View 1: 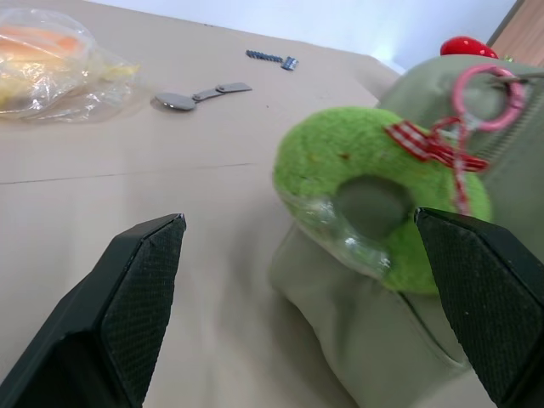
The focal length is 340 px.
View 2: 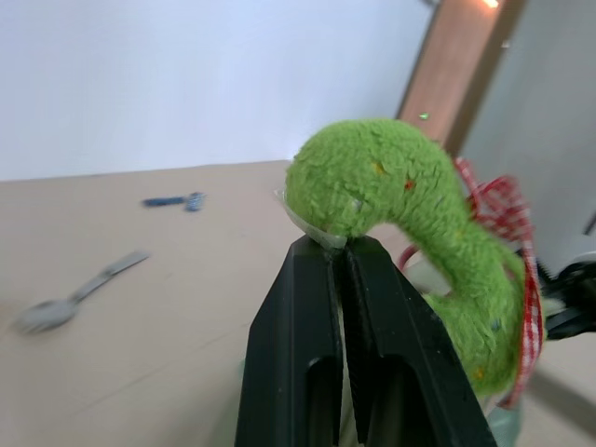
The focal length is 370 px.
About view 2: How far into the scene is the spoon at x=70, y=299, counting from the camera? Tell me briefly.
12.5 inches from the camera.

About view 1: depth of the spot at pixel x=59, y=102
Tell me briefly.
Looks like 10.0 inches.

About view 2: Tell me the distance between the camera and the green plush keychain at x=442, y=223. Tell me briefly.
It's about 4.2 inches away.

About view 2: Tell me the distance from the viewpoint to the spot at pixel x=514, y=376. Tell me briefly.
It's 4.5 inches away.

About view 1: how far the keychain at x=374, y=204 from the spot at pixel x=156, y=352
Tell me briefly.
roughly 3.4 inches

